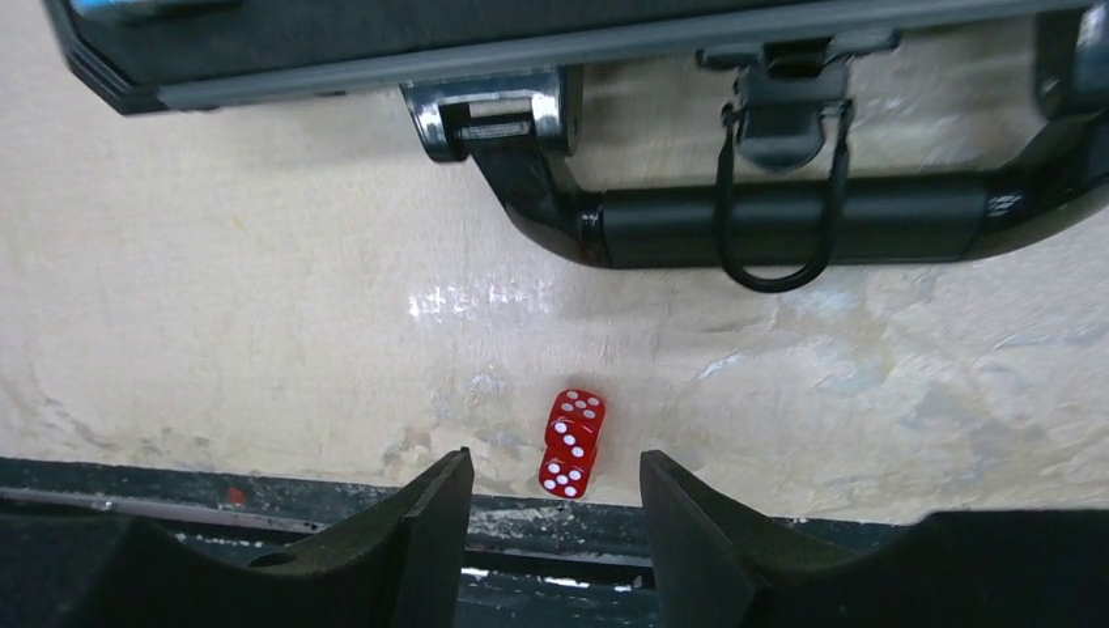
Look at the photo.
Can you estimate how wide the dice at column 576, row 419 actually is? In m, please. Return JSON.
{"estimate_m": 0.018}
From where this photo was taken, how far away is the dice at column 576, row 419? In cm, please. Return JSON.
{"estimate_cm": 18.8}
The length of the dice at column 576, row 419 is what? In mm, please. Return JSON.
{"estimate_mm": 39}
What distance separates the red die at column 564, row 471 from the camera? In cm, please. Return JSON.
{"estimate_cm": 19.6}
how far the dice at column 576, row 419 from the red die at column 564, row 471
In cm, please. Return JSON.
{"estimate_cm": 2.2}
